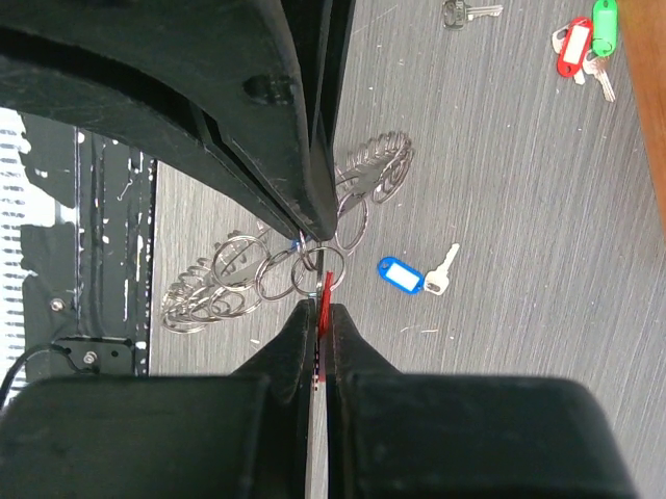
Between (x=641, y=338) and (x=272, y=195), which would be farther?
(x=641, y=338)

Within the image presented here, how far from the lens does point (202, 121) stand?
7.3cm

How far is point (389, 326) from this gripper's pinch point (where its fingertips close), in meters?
0.265

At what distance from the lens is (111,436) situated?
3.2cm

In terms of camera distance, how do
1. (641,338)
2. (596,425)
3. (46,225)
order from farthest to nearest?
(641,338)
(46,225)
(596,425)

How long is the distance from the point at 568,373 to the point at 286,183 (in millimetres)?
460

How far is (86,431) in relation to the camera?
0.032m

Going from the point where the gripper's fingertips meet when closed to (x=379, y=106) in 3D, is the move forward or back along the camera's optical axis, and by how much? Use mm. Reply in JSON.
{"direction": "forward", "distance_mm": 205}

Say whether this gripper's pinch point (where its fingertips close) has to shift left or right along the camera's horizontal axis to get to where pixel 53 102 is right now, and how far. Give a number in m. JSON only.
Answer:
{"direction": "left", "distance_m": 0.036}

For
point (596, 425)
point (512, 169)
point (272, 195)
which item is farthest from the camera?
point (512, 169)

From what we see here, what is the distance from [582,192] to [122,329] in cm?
45.4

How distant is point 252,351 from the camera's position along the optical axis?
39.1 cm

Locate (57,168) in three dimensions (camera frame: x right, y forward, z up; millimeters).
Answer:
(-222, 334, 70)

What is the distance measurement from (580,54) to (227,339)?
0.410 metres

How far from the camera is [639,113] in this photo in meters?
0.379

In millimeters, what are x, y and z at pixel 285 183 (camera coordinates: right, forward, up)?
(-9, 93, 16)

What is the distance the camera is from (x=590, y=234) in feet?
1.324

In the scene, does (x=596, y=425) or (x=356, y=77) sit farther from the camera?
(x=356, y=77)

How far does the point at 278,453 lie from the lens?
56mm

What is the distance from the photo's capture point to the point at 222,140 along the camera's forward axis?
79 millimetres

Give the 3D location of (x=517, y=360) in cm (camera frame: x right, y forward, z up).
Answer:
(19.9, 42.6, -11.1)

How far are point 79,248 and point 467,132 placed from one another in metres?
0.358

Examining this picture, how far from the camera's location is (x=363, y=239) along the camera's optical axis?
0.379 meters

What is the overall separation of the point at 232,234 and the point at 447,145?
20.9 centimetres

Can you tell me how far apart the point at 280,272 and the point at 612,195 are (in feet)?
1.089

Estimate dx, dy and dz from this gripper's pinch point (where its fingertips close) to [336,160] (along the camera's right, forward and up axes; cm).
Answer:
(1.0, 21.2, 10.1)

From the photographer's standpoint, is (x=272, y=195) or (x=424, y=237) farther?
(x=424, y=237)
